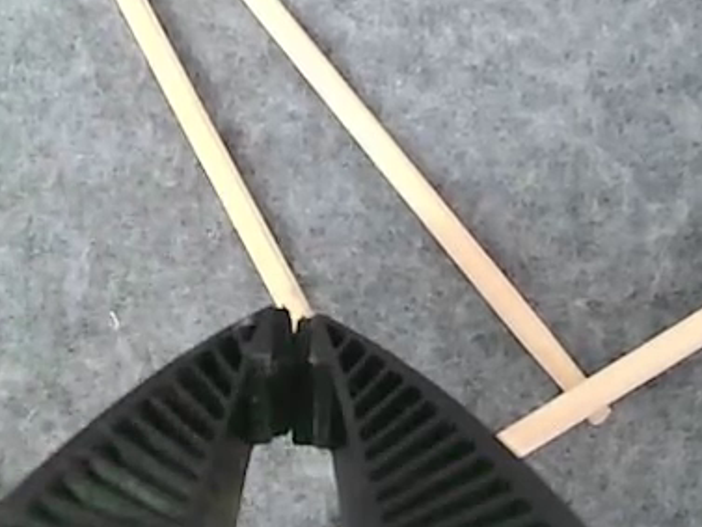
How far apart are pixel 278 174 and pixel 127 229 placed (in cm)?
3.2

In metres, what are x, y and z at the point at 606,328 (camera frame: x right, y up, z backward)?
(0.047, -0.012, -0.157)

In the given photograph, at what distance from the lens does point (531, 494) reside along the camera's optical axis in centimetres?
9.1

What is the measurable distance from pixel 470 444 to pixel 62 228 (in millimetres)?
104

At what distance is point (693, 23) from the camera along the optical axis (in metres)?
0.157

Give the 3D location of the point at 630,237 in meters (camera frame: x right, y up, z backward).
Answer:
(0.053, 0.005, -0.157)

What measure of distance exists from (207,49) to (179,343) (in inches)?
2.33

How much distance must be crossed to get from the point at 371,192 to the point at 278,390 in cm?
5.7

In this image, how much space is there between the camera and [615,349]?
0.515ft

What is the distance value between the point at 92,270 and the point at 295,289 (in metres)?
0.042

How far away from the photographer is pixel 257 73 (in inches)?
6.55

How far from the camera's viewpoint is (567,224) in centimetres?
15.9

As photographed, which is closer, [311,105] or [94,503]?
[94,503]

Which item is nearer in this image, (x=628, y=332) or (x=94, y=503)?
(x=94, y=503)

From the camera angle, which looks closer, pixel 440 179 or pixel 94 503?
pixel 94 503

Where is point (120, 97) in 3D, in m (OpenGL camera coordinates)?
(-0.047, 0.034, -0.169)

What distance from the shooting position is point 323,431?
0.116m

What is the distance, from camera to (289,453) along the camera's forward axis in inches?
6.40

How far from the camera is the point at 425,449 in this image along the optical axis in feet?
0.330

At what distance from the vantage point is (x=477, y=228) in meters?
0.161

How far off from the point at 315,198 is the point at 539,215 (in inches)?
1.70
